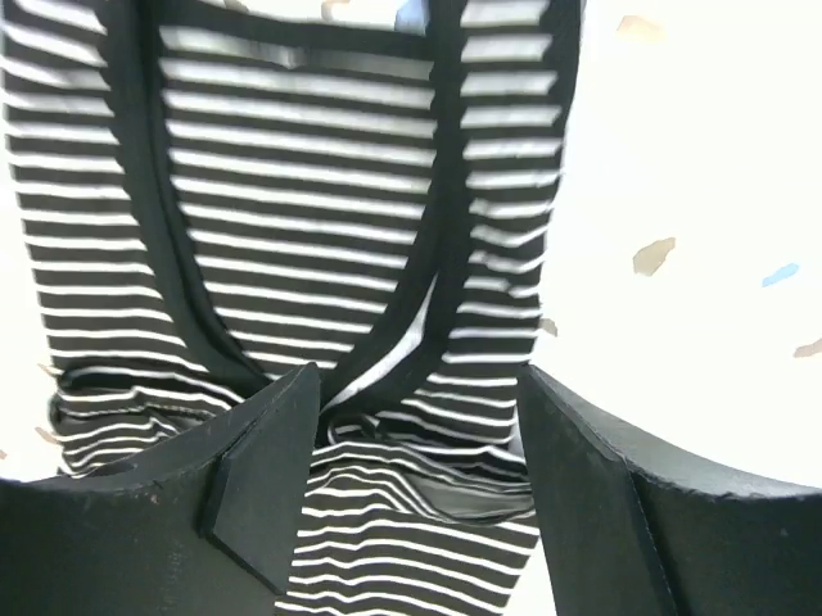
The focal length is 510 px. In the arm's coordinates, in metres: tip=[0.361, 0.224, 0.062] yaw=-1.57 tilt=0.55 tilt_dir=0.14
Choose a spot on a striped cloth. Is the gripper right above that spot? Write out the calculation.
Striped cloth: at (310, 179)
Spot straight below the gripper: (429, 321)
Gap right in the picture ≈ -0.042 m
Gap up in the picture ≈ 0.053 m
Picture right, in the arm's axes = (cos(yaw), sin(yaw)) = (cos(-1.57), sin(-1.57)) = (0.001, -1.000)
Picture up, in the arm's axes = (-sin(yaw), cos(yaw)) = (1.000, 0.001)
Move = gap right × picture right + gap up × picture up = -0.042 × (0.001, -1.000) + 0.053 × (1.000, 0.001) = (0.053, 0.042) m
New position = tip + move = (0.361, 0.224) + (0.053, 0.042) = (0.414, 0.266) m
Length of the move = √(0.053² + 0.042²) = 0.068 m
Lined up (within 0.02 m)? 0.068 ≥ 0.02, so no
